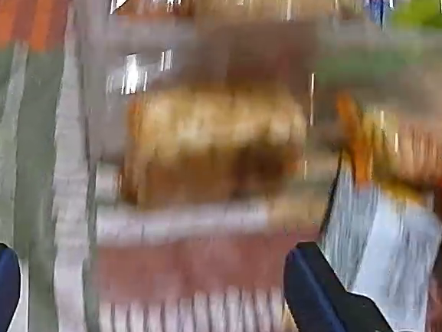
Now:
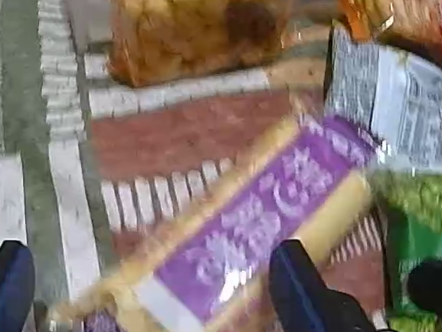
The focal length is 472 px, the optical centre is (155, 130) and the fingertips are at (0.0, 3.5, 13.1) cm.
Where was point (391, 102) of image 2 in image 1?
[378, 259]
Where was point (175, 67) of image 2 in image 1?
[182, 193]
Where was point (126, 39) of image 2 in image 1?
[137, 170]
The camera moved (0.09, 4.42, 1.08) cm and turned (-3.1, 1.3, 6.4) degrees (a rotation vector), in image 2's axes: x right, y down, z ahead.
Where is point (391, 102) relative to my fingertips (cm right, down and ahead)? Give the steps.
Same point in image 1: (378, 259)
Lens distortion: too large to triangulate
Depth ≈ 17.7 cm
Right of the camera ≈ 9.8 cm
Down from the camera ≈ -1.1 cm
Offset = (right, down, depth) − fingertips = (9.8, -1.1, 17.7) − (0.0, 3.5, 13.1) = (9.8, -4.6, 4.6) cm
Between the fingers? no
